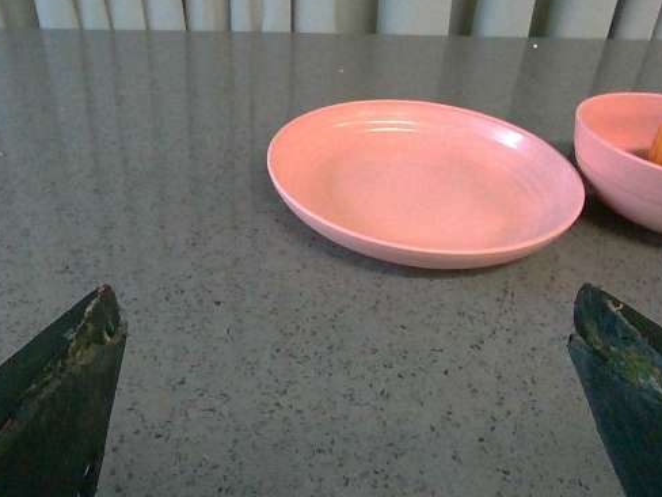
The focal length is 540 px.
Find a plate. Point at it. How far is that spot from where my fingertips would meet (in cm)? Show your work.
Where the fingertips would meet: at (336, 292), depth ≈ 10.2 cm
Plate: at (414, 183), depth ≈ 36.6 cm
Ahead = object depth - fingertip depth = 36.6 - 10.2 = 26.4 cm
Right of the fingertips ≈ 7.6 cm
Down from the fingertips ≈ -1.8 cm
Total distance = √(ahead² + right² + down²) = √(26.4² + 7.6² + (-1.8)²) = 27.5 cm
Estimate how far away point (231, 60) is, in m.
0.620
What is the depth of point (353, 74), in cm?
58.6
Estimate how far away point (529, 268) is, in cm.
29.7
